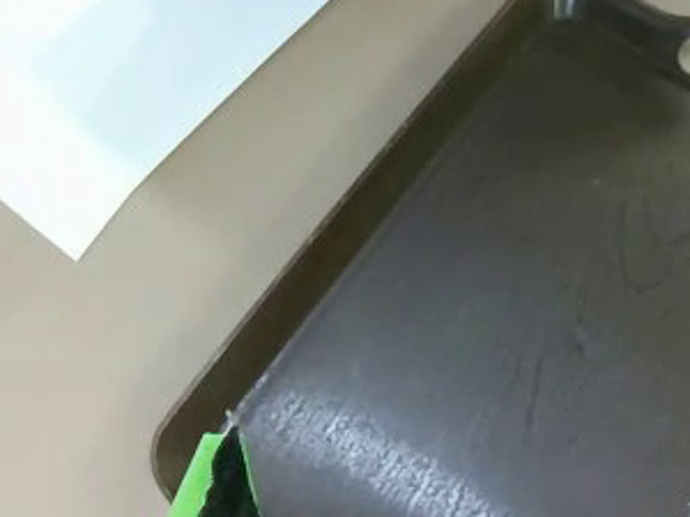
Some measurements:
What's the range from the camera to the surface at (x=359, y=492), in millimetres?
About 410 mm.
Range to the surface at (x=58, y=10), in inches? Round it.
About 13 in.
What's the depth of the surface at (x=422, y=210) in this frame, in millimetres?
About 459 mm.
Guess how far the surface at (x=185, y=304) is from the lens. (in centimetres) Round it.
About 46 cm.
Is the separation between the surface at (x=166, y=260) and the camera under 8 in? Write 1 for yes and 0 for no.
0
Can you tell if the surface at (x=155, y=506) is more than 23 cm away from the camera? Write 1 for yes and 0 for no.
1
